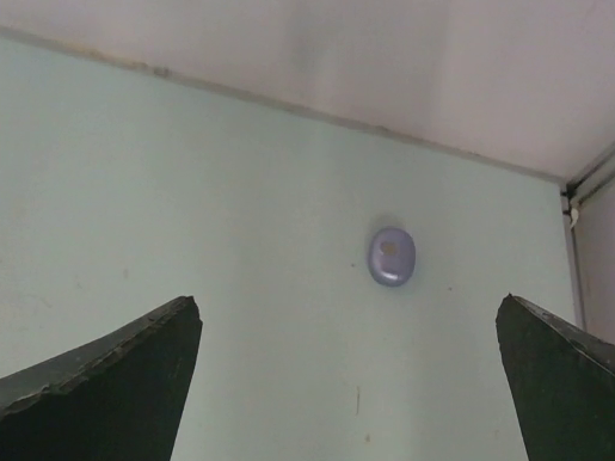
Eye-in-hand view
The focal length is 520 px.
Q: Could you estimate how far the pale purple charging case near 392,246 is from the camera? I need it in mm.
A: 532 mm
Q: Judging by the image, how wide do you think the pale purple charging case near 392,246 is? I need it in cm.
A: 4.9 cm
